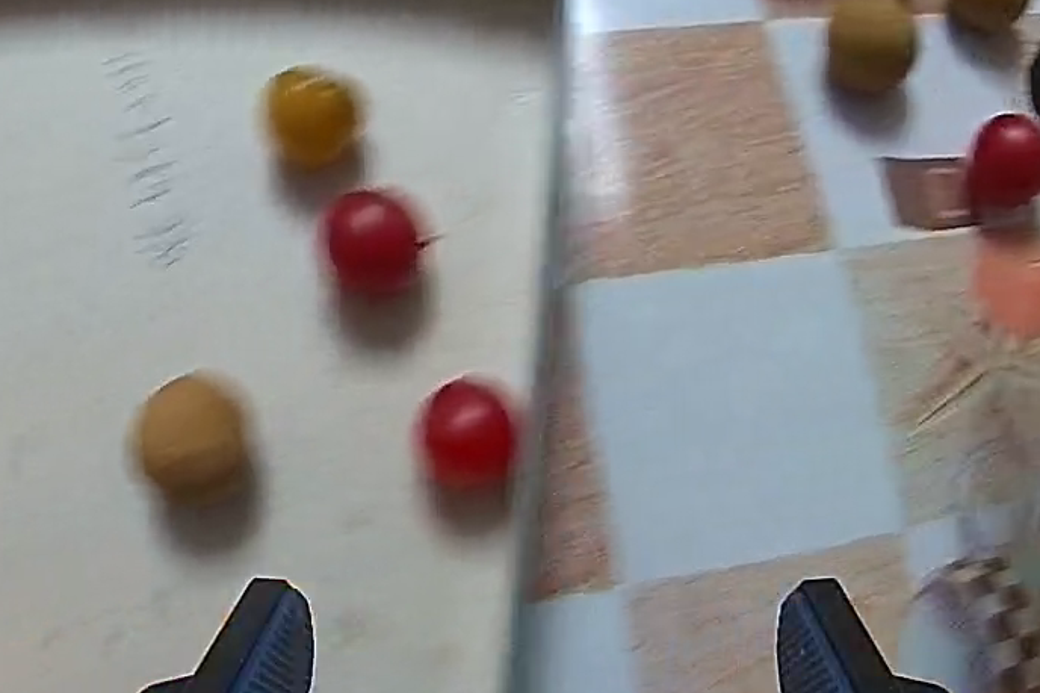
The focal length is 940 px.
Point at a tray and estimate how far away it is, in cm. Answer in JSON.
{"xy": [9, 198], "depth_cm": 20.2}
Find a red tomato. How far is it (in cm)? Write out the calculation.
Pixel: (463, 422)
Edges: (467, 379), (467, 487)
Size in the image = 487 - 379 = 108 px
Actual size: about 2.1 cm
Distance = focal length * actual size / size in the image = 940 * 2.1 / 108 = 18.3 cm
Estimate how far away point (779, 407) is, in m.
0.200
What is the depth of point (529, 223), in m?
0.208
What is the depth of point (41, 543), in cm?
18.0
